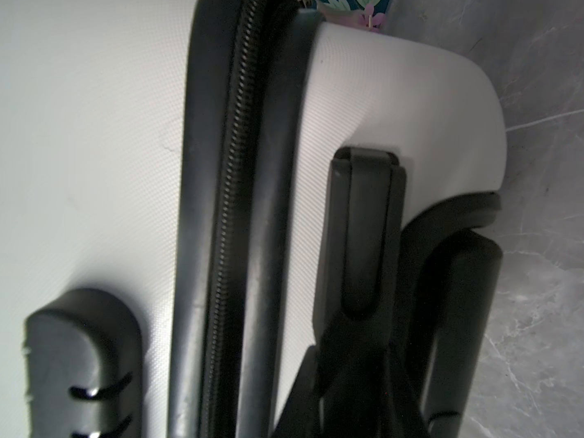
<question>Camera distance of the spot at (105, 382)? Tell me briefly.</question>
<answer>From the lens, the spot at (105, 382) is about 4.2 inches away.</answer>
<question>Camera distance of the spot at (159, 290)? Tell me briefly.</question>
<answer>From the lens, the spot at (159, 290) is about 4.3 inches away.</answer>
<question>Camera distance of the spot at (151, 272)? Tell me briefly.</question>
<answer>From the lens, the spot at (151, 272) is about 4.2 inches away.</answer>
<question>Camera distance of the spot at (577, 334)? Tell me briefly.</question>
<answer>From the lens, the spot at (577, 334) is about 7.3 inches away.</answer>
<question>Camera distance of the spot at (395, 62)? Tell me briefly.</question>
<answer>From the lens, the spot at (395, 62) is about 3.3 inches away.</answer>
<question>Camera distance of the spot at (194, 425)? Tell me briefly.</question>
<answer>From the lens, the spot at (194, 425) is about 4.2 inches away.</answer>
